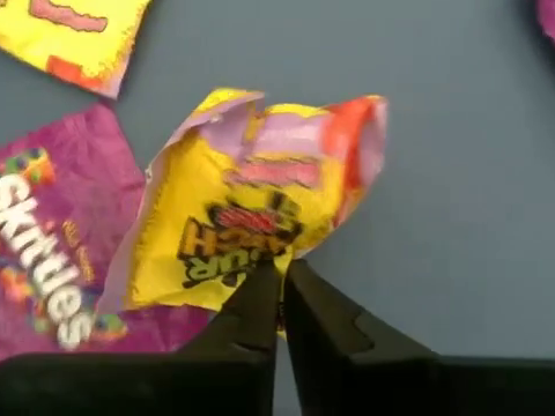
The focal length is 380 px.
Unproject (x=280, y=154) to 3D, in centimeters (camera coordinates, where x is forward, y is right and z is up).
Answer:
(9.3, 0.1, 1.3)

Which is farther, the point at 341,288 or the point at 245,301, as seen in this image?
the point at 341,288

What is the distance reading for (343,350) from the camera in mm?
61

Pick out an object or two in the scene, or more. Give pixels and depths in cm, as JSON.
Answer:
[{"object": "magenta packet", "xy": [27, 266], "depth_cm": 10.8}, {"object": "crumpled yellow packet", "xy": [259, 198], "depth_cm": 9.1}]

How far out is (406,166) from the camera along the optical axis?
0.397ft

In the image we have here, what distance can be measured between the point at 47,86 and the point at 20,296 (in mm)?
67

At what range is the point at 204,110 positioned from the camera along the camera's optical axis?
96mm

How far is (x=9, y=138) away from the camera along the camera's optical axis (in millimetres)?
113

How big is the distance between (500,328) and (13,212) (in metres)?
0.155

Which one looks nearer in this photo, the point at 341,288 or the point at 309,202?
the point at 309,202

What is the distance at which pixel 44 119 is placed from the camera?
0.114m

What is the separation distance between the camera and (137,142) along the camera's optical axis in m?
0.116

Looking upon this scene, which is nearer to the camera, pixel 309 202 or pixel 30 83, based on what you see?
pixel 309 202

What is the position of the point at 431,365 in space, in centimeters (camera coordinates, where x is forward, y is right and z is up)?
(3.8, 1.5, -1.6)

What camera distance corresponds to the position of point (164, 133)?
11.6 centimetres

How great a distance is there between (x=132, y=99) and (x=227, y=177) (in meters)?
0.050

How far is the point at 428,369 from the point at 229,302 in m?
0.045

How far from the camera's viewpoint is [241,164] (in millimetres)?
92
